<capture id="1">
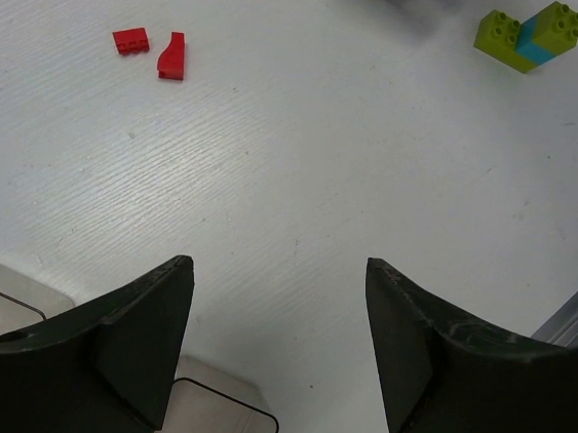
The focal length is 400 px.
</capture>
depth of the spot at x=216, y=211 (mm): 323
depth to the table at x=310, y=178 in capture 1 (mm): 344
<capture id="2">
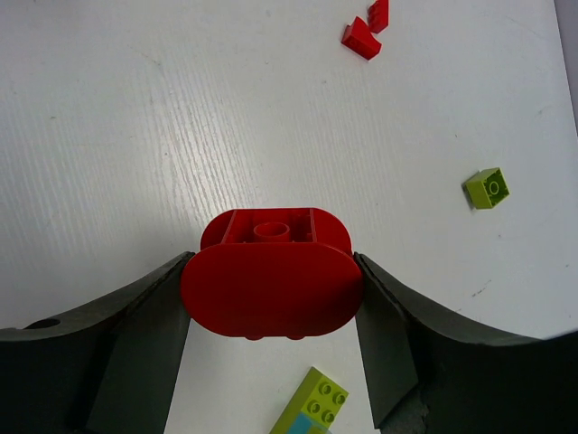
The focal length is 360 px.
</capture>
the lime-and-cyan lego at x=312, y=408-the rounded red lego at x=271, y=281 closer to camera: rounded red lego
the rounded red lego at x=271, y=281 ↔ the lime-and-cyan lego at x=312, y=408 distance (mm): 200
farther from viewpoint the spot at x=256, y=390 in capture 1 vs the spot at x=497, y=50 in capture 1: spot at x=497, y=50 in capture 1
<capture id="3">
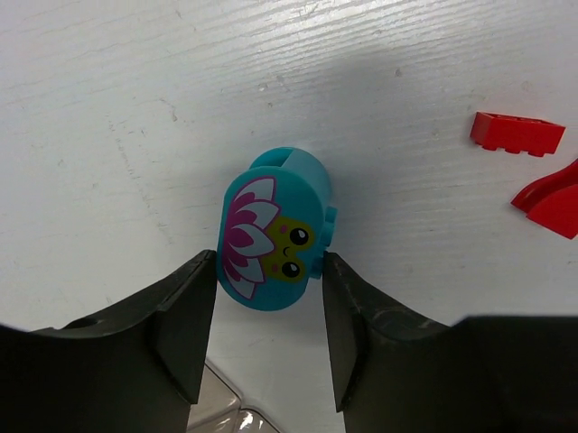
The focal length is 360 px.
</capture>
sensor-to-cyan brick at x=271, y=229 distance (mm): 133
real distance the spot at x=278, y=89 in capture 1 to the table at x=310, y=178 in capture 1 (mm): 80
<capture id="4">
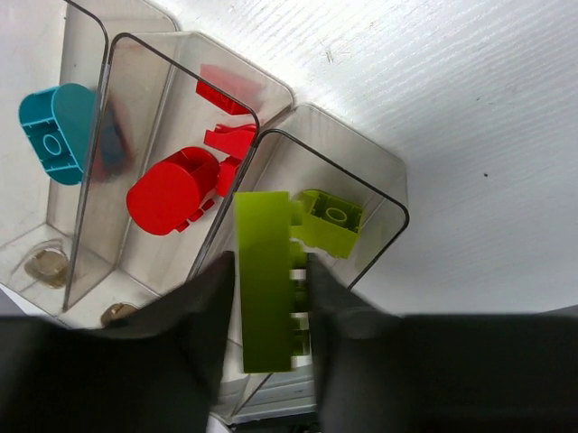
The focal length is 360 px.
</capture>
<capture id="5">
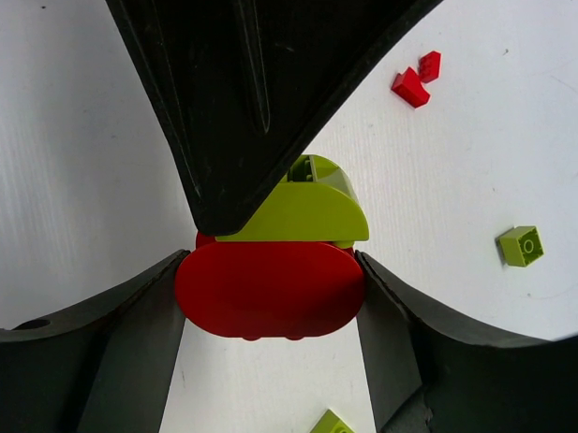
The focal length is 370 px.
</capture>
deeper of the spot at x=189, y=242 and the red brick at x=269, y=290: spot at x=189, y=242
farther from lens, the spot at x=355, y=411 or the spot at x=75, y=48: spot at x=355, y=411
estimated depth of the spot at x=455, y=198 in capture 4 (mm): 207
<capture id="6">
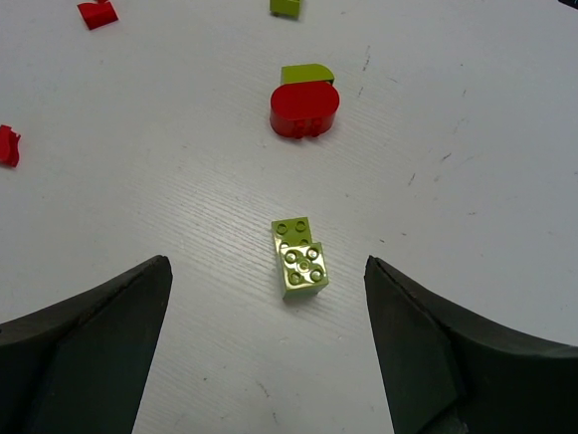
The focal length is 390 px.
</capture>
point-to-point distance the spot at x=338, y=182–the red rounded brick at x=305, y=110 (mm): 73
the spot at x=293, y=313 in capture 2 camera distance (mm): 124
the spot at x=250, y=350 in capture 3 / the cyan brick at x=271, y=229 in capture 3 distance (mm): 102
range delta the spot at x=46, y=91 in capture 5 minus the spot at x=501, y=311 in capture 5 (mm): -145
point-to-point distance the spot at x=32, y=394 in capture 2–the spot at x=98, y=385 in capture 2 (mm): 19
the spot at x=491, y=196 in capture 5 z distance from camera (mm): 377
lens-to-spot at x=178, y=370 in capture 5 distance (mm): 256
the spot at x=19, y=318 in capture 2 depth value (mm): 217
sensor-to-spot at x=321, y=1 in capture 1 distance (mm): 360
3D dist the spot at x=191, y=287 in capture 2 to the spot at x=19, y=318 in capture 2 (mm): 170
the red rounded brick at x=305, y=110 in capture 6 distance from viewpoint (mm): 352
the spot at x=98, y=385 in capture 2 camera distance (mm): 75
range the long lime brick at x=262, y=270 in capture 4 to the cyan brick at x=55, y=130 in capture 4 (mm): 175
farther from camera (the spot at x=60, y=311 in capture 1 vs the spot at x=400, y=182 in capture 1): spot at x=400, y=182 in capture 1
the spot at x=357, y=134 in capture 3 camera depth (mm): 145
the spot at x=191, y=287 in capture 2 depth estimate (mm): 119
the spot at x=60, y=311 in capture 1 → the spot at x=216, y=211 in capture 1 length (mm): 132
